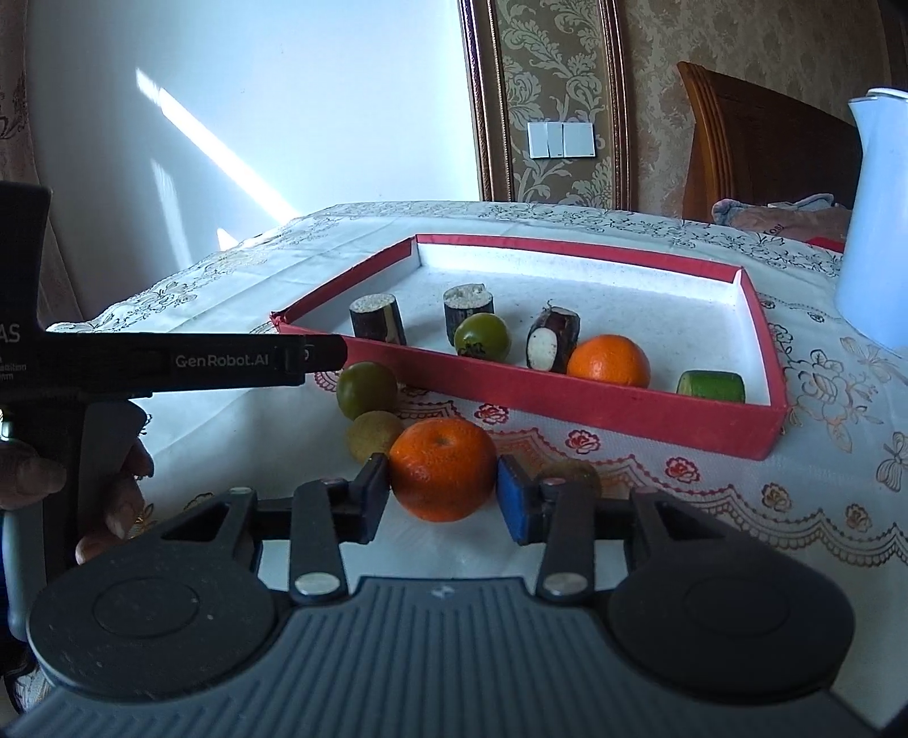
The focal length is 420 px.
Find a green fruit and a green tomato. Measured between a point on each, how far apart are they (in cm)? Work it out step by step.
Green fruit: at (366, 389), depth ≈ 22.5 cm
Green tomato: at (483, 338), depth ≈ 24.6 cm
Offset in the image plane ≈ 7.0 cm
Depth offset = 24.6 − 22.5 = 2.1 cm
Straight-line distance = √(offset in the image plane² + depth offset²) = √(7.0² + 2.1²) = 7.3 cm
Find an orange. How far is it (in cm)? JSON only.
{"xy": [443, 469], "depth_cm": 12.9}
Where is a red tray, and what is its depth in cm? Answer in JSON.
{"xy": [596, 409], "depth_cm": 19.6}
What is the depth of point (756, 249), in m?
0.421
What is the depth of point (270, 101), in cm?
81.1
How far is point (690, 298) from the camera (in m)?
0.305
